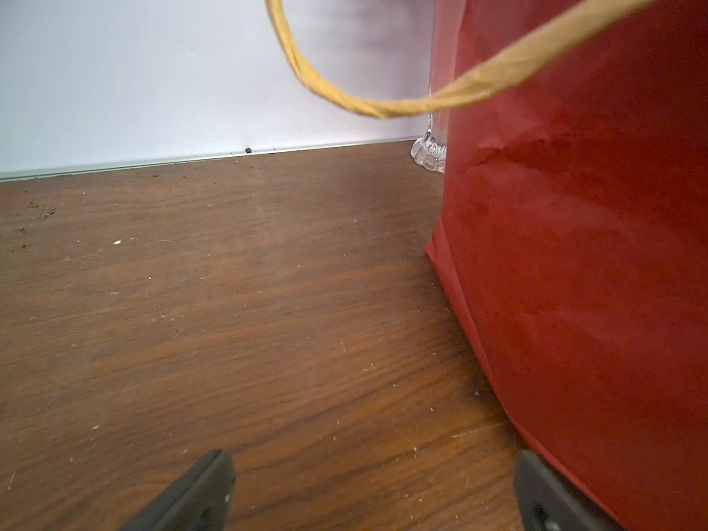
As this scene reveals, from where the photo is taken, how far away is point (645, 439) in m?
0.106

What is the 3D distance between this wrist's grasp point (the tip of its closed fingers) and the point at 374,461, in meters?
0.102

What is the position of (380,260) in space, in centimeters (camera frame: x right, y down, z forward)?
(2.7, -0.3, 29.2)

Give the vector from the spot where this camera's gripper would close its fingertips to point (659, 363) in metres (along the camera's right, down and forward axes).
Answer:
(0.102, -0.023, 0.004)

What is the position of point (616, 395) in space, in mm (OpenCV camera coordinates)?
(108, 50, 114)

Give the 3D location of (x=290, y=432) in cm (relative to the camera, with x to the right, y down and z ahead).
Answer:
(-4.0, 10.0, 18.7)

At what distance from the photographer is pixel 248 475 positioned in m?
0.171

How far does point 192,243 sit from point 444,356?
25.4 cm

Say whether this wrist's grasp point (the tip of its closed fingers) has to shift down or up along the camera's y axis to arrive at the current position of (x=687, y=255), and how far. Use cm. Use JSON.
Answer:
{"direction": "up", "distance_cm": 5.8}

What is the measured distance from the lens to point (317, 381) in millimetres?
209

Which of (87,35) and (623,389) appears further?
(87,35)

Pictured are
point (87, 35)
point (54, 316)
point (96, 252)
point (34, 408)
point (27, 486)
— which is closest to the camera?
point (27, 486)

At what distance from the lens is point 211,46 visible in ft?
1.196

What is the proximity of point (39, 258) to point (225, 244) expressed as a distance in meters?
0.155

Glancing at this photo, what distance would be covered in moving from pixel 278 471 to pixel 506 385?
0.479 feet

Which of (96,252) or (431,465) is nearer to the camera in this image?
(431,465)

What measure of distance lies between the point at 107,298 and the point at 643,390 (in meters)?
0.343

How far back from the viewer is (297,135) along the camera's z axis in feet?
1.467

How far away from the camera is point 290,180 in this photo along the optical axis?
37.9 centimetres

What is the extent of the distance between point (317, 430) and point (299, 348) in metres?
0.058

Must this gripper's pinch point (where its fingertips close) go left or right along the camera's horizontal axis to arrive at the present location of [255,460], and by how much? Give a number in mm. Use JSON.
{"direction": "left", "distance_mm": 64}

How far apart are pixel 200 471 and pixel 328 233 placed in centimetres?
25.0

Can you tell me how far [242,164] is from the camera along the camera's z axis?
39.7cm

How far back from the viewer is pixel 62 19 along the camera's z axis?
0.318m

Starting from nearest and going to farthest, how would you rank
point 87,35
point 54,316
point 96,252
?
point 54,316 → point 96,252 → point 87,35

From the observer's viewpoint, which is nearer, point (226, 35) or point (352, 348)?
point (352, 348)

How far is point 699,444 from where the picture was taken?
92mm
